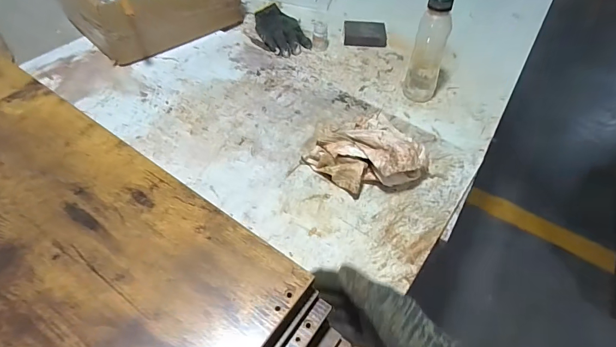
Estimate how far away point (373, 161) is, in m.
0.543
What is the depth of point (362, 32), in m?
0.842
